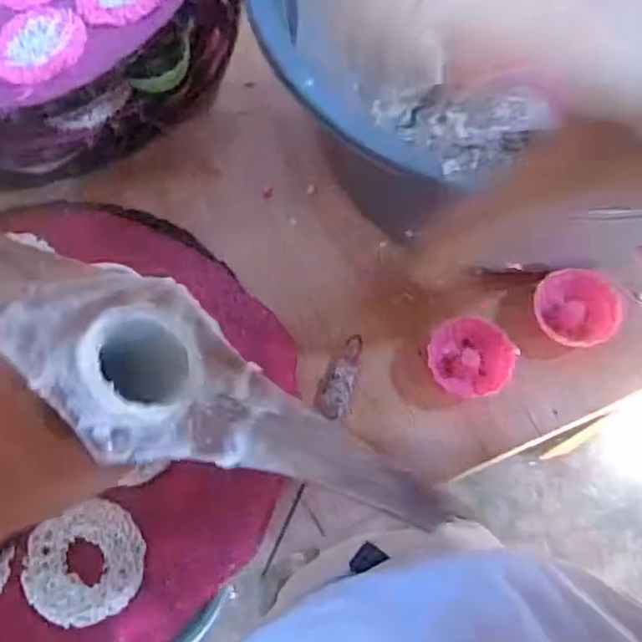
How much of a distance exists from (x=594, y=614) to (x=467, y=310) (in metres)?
0.270

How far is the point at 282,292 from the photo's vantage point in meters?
0.528

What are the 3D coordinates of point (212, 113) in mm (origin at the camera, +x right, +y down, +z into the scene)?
(-99, -191, 589)

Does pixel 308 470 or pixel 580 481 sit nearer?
pixel 308 470

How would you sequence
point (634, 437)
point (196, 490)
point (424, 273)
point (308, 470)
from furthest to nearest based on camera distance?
1. point (634, 437)
2. point (424, 273)
3. point (196, 490)
4. point (308, 470)

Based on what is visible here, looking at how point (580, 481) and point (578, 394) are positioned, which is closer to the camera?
point (578, 394)

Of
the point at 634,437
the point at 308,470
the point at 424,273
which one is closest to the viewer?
the point at 308,470

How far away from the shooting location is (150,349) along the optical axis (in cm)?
23.6

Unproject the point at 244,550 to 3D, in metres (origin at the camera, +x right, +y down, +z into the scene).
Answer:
(-0.053, 0.160, 0.448)

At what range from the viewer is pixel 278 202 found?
555mm

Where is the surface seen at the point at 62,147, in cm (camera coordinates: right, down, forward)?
(-21.3, -14.3, 52.8)

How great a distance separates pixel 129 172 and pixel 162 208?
0.161ft

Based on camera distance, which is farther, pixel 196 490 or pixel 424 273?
pixel 424 273

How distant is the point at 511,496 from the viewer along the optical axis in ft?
4.248

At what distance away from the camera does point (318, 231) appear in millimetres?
547

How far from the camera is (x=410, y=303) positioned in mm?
517

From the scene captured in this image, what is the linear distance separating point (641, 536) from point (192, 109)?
3.949 ft

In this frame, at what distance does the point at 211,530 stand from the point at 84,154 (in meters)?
0.326

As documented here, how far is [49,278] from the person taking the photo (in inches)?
8.72

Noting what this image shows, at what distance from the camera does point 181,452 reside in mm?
233

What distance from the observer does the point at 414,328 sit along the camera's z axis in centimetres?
50.9

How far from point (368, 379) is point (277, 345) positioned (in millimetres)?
74

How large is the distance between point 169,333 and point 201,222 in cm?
31.8
